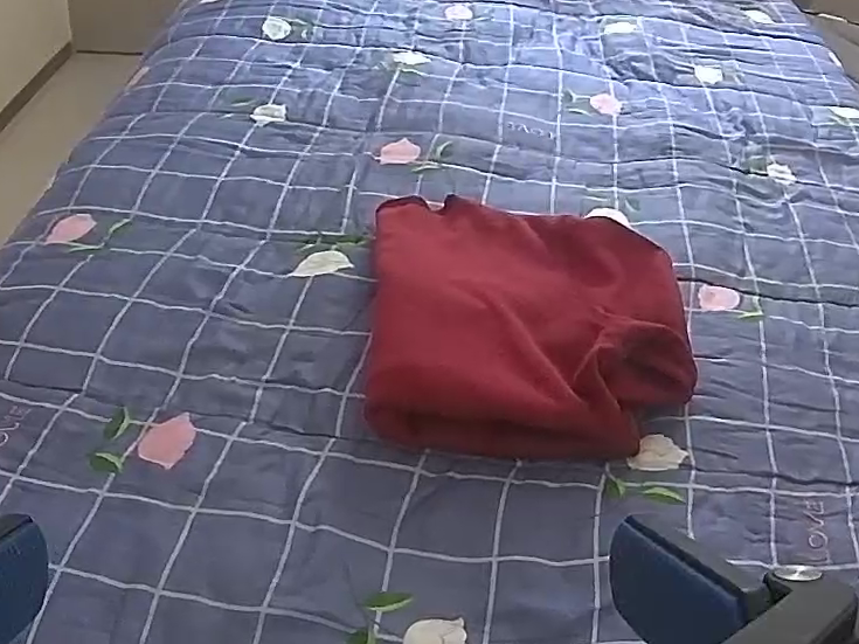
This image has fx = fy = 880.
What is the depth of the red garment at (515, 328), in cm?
65.9
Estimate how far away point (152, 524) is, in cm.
55.0
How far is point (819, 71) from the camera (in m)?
1.084
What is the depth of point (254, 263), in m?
0.759
